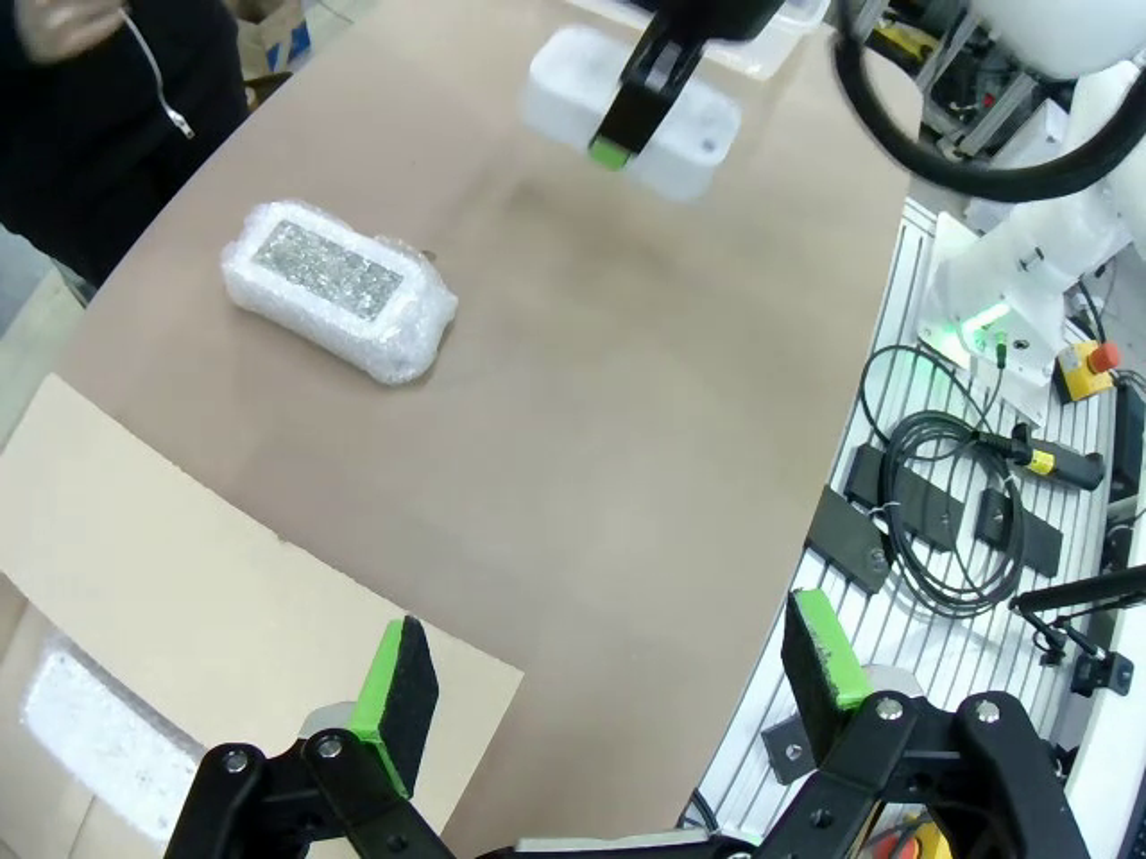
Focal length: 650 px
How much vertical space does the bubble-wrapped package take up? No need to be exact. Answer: 52 mm
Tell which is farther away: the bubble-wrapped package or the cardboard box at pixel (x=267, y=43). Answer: the cardboard box
